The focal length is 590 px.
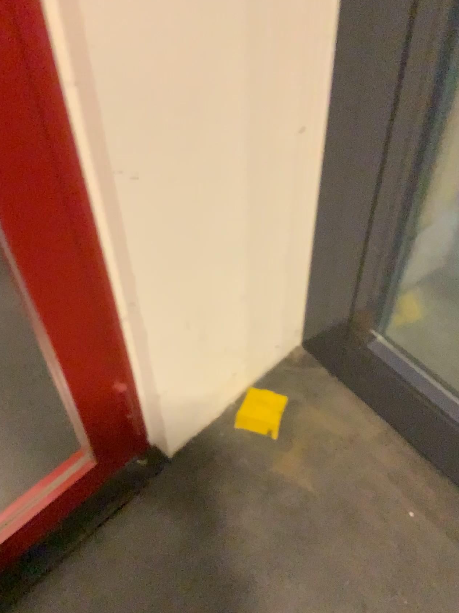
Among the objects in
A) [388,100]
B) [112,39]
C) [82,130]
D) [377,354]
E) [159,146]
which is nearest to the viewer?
[112,39]

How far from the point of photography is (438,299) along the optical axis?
1706 millimetres

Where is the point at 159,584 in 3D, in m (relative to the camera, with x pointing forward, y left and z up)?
(1.20, 0.14, -0.56)

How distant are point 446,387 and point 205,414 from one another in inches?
24.4

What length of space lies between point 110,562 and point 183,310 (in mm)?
559

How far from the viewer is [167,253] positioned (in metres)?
0.97

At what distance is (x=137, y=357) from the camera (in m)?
1.13

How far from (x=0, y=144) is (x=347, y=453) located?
1022mm

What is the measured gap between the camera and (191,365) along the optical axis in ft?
4.07

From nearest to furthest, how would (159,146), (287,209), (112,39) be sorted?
1. (112,39)
2. (159,146)
3. (287,209)

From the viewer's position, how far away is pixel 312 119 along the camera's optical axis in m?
1.06

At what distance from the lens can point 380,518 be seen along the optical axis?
4.19 feet

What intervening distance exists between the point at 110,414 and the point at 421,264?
3.34 ft

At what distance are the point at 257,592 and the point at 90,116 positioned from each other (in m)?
0.95

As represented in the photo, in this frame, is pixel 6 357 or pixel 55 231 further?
pixel 6 357

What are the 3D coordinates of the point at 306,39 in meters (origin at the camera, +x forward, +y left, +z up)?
(0.94, -0.12, 0.43)

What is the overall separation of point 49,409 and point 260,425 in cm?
52

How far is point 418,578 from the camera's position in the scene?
119 cm

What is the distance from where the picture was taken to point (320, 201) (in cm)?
123

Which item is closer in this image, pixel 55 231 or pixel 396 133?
pixel 55 231

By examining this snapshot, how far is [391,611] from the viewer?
3.78 ft

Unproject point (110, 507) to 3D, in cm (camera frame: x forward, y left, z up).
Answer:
(130, 26, -44)

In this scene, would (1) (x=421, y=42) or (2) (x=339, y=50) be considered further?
(2) (x=339, y=50)
